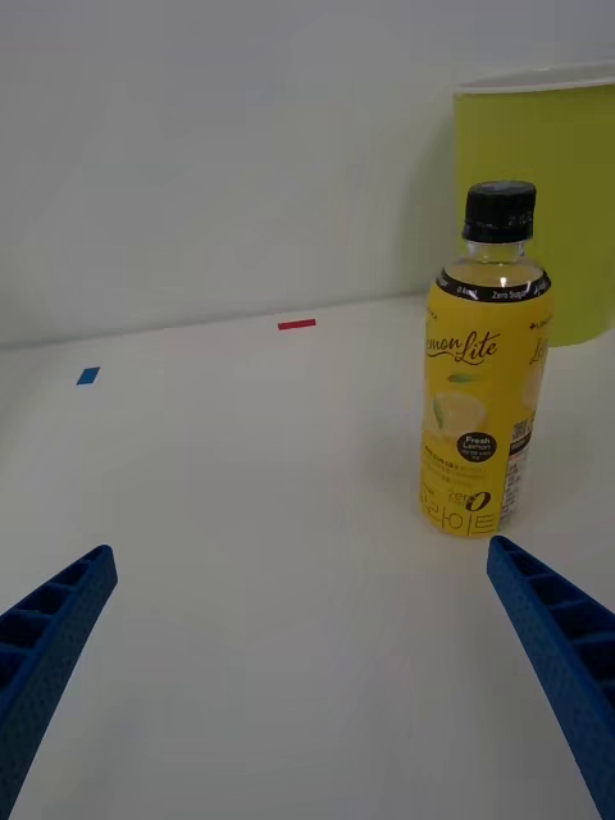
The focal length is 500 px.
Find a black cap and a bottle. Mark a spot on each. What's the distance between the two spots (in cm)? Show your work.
Black cap: pixel (506, 209), depth ≈ 22.1 cm
Bottle: pixel (487, 328), depth ≈ 23.8 cm
Difference across the image ≈ 5.0 cm
Depth difference = 23.8 - 22.1 = 1.7 cm
Total distance = √(difference across the image² + depth difference²) = √(5.0² + 1.7²) = 5.3 cm
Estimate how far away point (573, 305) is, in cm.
47.6
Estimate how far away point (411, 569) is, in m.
0.309
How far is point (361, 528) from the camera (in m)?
0.344
